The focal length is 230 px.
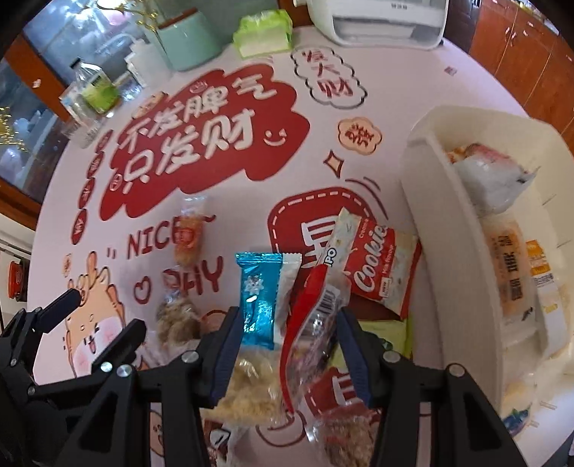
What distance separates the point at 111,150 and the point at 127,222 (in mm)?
206

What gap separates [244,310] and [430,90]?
0.377 metres

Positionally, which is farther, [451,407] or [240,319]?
[240,319]

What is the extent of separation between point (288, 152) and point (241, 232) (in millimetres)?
98

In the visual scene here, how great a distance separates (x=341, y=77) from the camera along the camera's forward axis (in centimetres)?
27.5

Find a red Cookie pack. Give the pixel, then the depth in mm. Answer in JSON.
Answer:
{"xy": [379, 264], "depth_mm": 163}

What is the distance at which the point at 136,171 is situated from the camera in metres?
0.276

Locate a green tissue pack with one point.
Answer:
(264, 32)

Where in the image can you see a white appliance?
(379,13)

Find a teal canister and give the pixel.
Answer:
(188,40)

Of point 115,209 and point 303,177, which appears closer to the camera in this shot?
point 303,177

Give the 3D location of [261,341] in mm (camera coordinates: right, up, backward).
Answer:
(-18, -75, -150)

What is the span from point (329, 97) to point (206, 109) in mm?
176

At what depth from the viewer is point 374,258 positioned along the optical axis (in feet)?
0.542

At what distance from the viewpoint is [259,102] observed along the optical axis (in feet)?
0.908

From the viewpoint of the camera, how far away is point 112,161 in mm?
306

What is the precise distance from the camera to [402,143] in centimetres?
21.9

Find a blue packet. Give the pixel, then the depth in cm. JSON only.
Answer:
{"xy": [258, 299], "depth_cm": 16.1}

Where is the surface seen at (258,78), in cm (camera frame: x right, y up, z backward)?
(-4.4, 24.2, -30.2)

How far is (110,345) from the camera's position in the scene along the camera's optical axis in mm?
97

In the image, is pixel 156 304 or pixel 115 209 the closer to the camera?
pixel 156 304

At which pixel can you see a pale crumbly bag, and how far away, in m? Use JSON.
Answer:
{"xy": [250, 385], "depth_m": 0.133}

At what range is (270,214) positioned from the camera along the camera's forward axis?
211 mm
